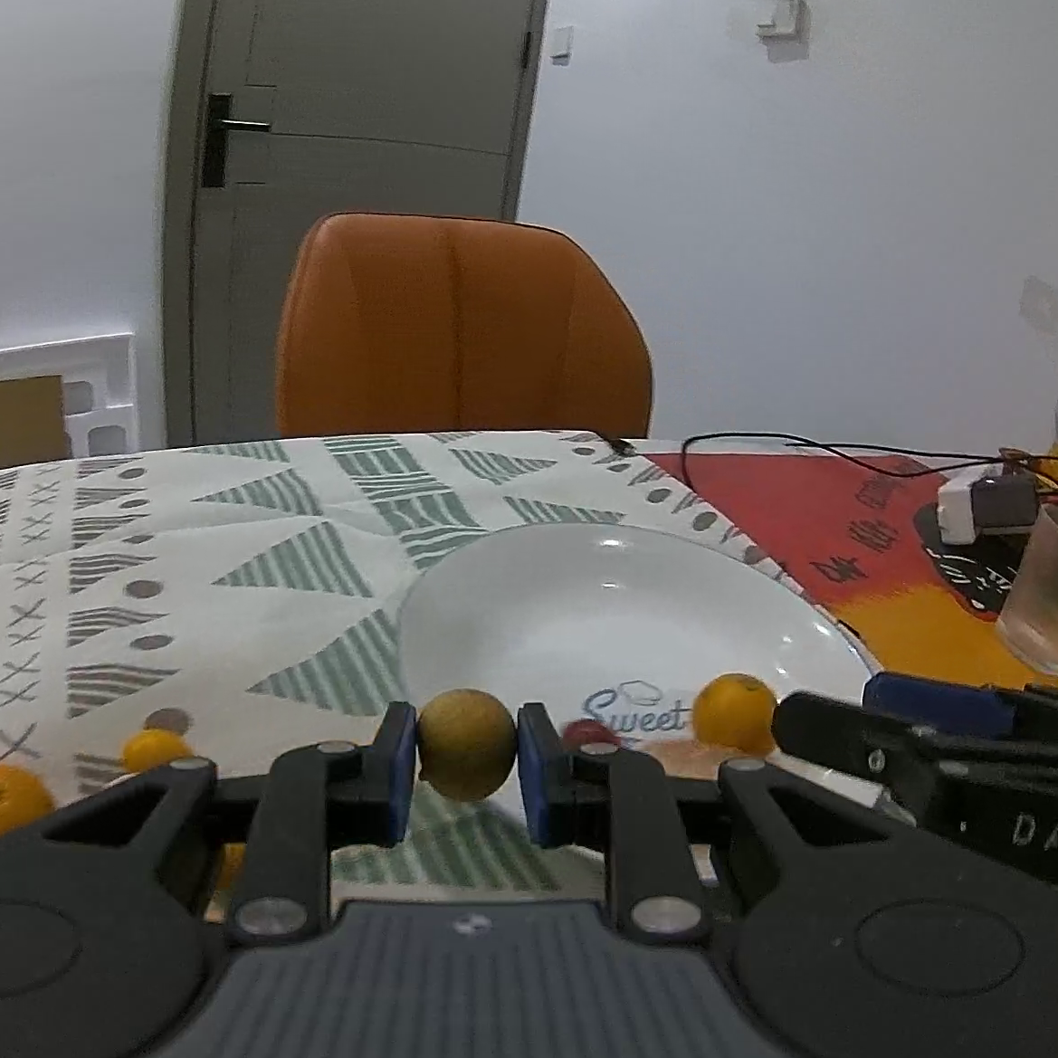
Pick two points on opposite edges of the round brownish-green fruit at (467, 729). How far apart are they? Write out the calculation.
Actual size ≈ 2.4 cm
Edge pixels: (467, 689), (467, 801)
Size in the image = 801 - 689 = 112 px
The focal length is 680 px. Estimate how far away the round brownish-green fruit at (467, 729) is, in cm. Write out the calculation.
Distance from the camera = focal length × actual size / size in the image = 680 × 2.4 / 112 = 14.6 cm
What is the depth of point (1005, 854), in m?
0.09
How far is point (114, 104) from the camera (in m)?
1.10
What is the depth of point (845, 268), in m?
0.80
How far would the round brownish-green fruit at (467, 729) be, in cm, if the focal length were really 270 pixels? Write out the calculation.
Distance from the camera = focal length × actual size / size in the image = 270 × 2.4 / 112 = 5.8 cm
